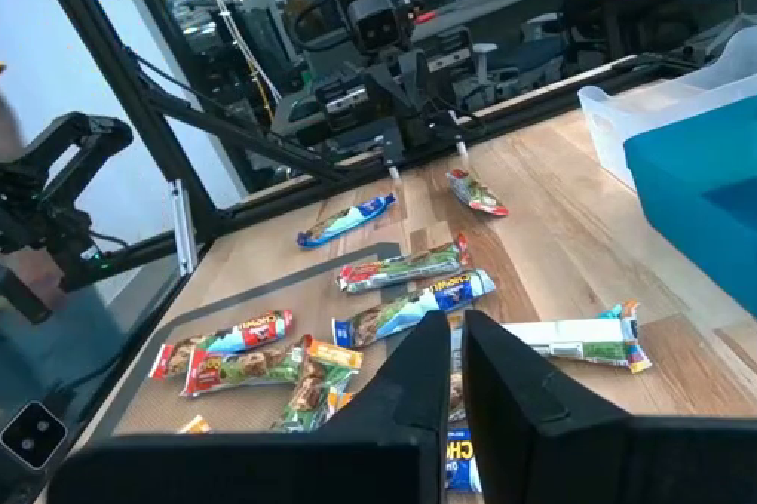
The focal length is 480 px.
the reddish bar at column 477, row 196 offset from gripper (L/R) = right by 6.2 cm
forward distance from the jaw tips along the approach axis to the reddish bar at column 477, row 196 = 40.5 cm
